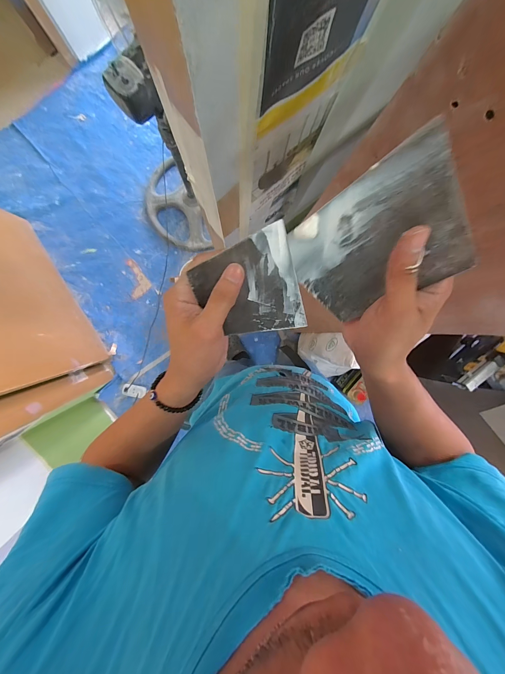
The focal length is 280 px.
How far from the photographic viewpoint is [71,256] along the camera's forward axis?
1432mm

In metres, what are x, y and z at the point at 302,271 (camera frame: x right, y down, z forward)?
(0.048, -0.062, 0.264)

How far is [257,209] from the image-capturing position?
0.56 metres

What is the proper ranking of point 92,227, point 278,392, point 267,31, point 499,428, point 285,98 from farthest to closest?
point 92,227 → point 499,428 → point 278,392 → point 285,98 → point 267,31

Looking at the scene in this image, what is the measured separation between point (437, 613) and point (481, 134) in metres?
0.37

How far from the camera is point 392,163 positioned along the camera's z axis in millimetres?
187

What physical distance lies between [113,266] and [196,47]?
151.8 cm

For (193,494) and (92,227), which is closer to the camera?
(193,494)

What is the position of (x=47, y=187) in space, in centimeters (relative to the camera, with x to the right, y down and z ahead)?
(-100.9, -73.2, 136.6)

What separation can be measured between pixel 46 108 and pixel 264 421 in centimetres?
188.3

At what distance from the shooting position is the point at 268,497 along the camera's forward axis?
0.23 meters

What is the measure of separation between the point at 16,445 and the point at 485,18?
4.332 feet

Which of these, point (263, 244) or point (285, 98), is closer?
point (263, 244)

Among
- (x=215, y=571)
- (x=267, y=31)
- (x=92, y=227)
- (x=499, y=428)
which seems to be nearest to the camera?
(x=215, y=571)

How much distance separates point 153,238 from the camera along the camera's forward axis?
1455mm

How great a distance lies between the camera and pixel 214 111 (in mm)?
238

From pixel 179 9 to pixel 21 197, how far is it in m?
1.70

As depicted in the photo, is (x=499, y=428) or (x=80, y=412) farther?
(x=80, y=412)

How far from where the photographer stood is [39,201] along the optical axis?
1.36m

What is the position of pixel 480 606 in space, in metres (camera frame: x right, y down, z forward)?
(0.148, 0.175, 0.180)

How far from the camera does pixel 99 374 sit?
1.35m

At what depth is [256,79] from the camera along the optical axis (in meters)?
0.24

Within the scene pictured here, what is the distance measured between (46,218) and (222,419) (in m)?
1.57
